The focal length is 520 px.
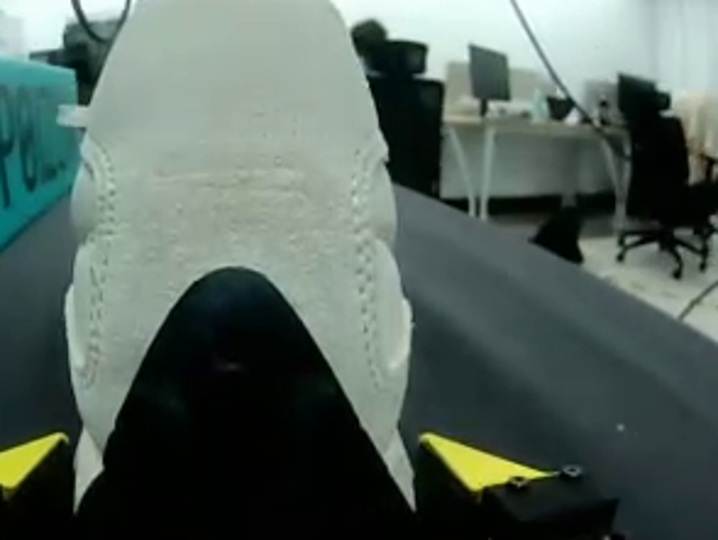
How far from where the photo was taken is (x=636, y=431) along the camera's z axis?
159 mm

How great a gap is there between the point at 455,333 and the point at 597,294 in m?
0.113

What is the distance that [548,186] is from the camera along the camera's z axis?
3.951 meters

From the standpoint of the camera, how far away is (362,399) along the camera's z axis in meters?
0.091

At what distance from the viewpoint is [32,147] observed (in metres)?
0.412

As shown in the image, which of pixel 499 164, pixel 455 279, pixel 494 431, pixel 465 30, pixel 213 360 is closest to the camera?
pixel 213 360

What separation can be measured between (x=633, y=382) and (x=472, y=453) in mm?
133

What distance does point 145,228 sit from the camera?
3.29 inches

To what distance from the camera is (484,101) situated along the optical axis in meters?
3.220

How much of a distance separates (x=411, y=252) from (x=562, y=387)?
0.176 m

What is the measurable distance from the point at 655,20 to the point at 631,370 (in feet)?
17.381

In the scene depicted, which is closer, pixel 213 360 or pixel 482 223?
pixel 213 360

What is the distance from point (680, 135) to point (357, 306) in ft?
12.303

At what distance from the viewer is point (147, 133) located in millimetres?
84

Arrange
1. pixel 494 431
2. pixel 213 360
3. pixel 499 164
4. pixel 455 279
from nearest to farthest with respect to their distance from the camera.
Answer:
pixel 213 360 < pixel 494 431 < pixel 455 279 < pixel 499 164

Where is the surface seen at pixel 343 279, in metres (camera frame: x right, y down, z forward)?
(-0.003, 0.002, 0.091)

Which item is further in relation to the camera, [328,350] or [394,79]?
[394,79]

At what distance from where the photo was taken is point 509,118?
128.19 inches

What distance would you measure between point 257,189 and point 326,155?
1.4 centimetres

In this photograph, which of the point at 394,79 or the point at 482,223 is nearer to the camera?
the point at 482,223

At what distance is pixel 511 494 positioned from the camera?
0.246 feet

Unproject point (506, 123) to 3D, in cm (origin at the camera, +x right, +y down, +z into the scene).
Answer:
(100.2, -93.7, 321.7)

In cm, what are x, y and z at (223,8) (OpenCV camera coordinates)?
(-2.4, -5.0, 8.7)
